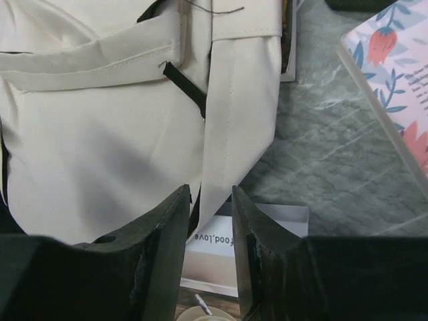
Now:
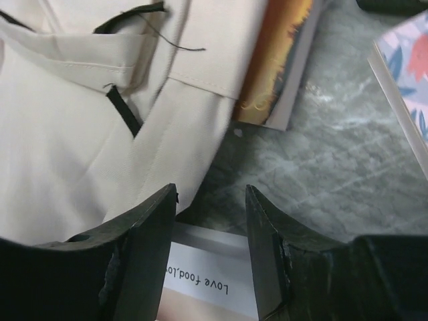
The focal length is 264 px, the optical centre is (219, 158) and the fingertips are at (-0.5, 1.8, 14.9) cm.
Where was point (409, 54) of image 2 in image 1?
[368, 47]
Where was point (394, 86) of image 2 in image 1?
[359, 72]
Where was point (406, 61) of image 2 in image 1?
[366, 52]
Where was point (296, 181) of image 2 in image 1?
[291, 156]
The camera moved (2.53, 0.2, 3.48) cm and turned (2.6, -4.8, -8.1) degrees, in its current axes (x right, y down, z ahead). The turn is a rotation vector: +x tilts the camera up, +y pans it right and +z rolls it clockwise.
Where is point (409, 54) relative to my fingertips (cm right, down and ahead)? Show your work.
Match in image 1: (368, 47)
Lens distortion: small
With the camera's turn undone = (368, 47) rotated by (-2.6, 4.8, 8.1) degrees = (410, 79)
Disparity in y = 79 - 54 = 25 px
Pixels from centre = 79 - 158 = -79 px
Depth = (focal length * move down - pixels from centre * move ahead) / disparity = (264 * 0.2 - (-79) * 3.48) / 25 = (52.8 - (-274.92)) / 25 = 327.72 / 25 = 13.1 cm
Right of the camera ≈ 9.6 cm
Down from the camera ≈ -5.3 cm
From the fingertips = (right, down, depth) - fingertips = (9.6, -5.3, 13.1) - (-0.5, 1.8, 14.9) = (10.1, -7.1, -1.8) cm
Between the fingers? no
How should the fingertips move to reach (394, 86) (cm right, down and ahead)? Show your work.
Match in image 1: (359, 72)
Lens distortion: small
With the camera's turn undone = (359, 72) rotated by (-2.6, 4.8, 8.1) degrees = (397, 104)
Disparity in y = 104 - 86 = 18 px
Pixels from centre = 104 - 158 = -54 px
Depth = (focal length * move down - pixels from centre * move ahead) / disparity = (264 * 0.2 - (-54) * 3.48) / 18 = (52.8 - (-187.92)) / 18 = 240.72 / 18 = 13.4 cm
Right of the camera = (x - centre x) * depth / focal length = (394 - 219) * 13.4 / 264 = 8.9 cm
Down from the camera = (y - centre y) * depth / focal length = (86 - 158) * 13.4 / 264 = -3.7 cm
From the fingertips = (right, down, depth) - fingertips = (8.9, -3.7, 13.4) - (-0.5, 1.8, 14.9) = (9.4, -5.5, -1.5) cm
Between the fingers? no
